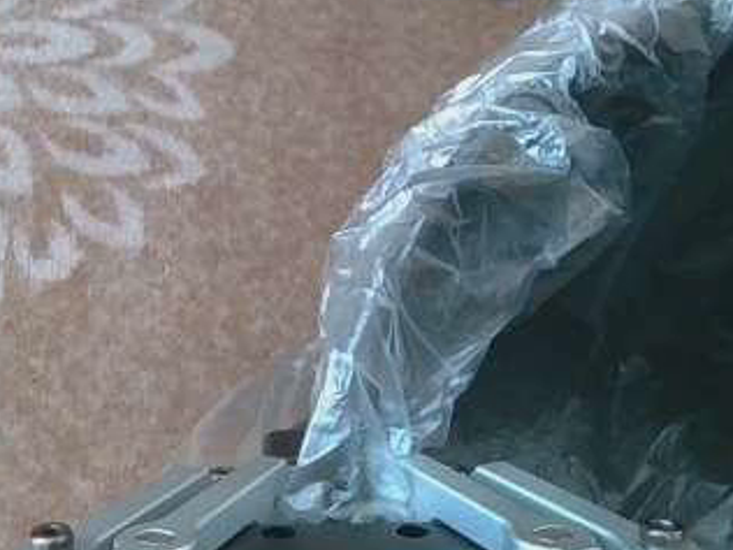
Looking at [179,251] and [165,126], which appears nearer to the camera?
[179,251]

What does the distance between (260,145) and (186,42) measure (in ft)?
0.299

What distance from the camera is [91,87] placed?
0.544 m

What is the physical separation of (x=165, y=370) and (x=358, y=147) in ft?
0.626

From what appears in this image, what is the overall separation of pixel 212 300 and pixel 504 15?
316mm

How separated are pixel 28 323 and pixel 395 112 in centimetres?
26.6

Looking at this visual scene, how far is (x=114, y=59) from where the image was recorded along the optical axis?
1.831 ft

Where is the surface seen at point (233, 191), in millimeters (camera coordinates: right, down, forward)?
(-79, -49, 532)

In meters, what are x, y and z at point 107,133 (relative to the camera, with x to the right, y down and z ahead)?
(-0.155, -0.084, 0.531)

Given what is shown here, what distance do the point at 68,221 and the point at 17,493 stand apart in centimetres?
15.3

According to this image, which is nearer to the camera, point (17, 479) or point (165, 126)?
point (17, 479)

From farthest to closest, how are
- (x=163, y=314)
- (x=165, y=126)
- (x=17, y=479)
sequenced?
(x=165, y=126)
(x=163, y=314)
(x=17, y=479)

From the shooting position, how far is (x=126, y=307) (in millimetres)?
480

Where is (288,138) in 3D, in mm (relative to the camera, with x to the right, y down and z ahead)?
(-49, -85, 561)

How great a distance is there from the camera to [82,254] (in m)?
0.489

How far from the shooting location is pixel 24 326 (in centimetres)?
46.1

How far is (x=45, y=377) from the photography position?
1.480ft

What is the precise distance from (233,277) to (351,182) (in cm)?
10.1

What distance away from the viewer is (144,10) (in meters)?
0.583

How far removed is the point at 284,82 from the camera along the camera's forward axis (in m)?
0.582

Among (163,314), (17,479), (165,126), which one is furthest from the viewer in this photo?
(165,126)

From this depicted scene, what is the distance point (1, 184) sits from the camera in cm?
49.7
